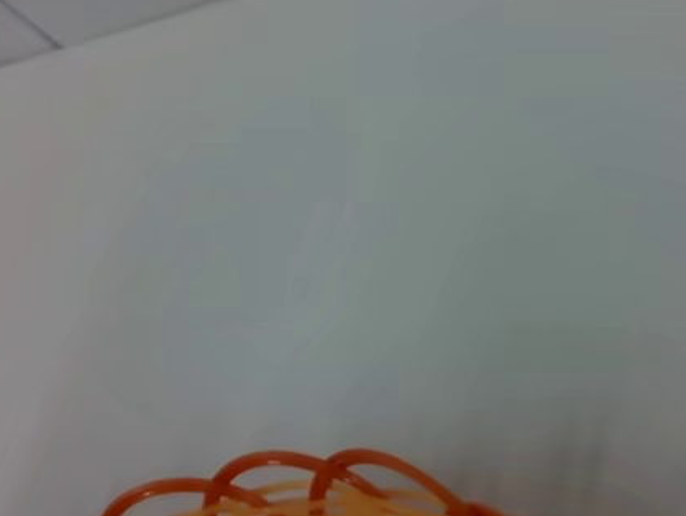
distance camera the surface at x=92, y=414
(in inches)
14.9

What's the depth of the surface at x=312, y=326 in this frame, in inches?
13.1

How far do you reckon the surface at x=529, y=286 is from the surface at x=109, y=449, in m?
0.168

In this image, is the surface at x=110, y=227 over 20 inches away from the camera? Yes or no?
No.

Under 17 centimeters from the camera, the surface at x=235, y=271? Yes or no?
No.

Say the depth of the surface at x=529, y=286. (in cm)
28.7

